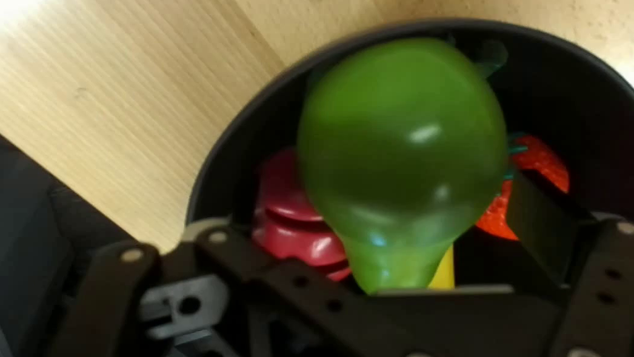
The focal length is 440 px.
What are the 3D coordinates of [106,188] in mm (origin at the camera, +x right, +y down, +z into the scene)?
(-104, 5, 221)

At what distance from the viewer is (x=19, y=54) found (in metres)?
0.186

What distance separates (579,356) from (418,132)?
0.064 meters

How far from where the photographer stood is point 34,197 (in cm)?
113.8

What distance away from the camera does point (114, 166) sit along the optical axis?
0.703 ft

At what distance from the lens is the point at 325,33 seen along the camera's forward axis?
181 mm

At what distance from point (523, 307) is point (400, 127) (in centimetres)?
5.2

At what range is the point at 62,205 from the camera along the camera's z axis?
1282mm

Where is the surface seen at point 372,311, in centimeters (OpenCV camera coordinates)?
(1.0, 2.4, 7.9)

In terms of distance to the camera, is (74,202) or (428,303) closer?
(428,303)

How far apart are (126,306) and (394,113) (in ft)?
0.253

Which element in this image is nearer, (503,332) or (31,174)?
(503,332)

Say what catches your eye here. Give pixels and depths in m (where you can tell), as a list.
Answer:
- green pear [403, 131]: 0.117 m
- black bowls [616, 138]: 0.148 m
- red strawberry [544, 162]

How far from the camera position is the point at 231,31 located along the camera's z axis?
0.591 feet

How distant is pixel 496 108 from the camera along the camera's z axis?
0.129 metres

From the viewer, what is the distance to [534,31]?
0.119m

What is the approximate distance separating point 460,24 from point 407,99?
0.086ft
